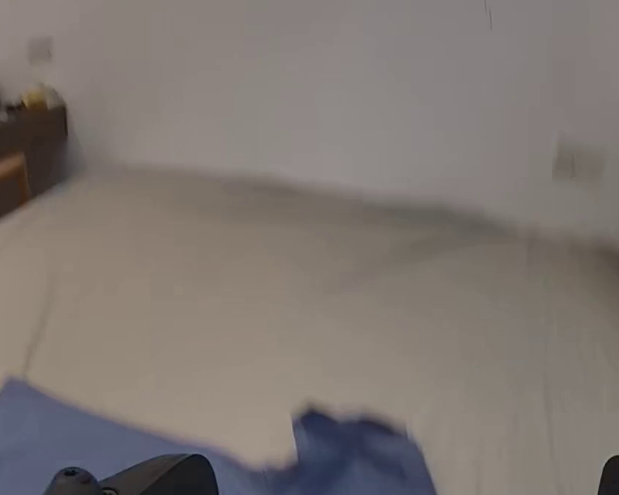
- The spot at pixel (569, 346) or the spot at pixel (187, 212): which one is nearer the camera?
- the spot at pixel (569, 346)
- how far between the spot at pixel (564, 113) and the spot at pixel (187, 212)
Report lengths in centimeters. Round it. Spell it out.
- one hundred nineteen centimetres
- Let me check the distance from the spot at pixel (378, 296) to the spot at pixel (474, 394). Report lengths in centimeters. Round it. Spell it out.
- thirty-one centimetres
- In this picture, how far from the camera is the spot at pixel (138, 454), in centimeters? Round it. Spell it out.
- forty-nine centimetres
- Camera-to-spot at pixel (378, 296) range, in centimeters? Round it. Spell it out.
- eighty-six centimetres
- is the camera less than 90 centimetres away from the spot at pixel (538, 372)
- yes
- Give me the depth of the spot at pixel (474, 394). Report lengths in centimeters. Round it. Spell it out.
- sixty centimetres
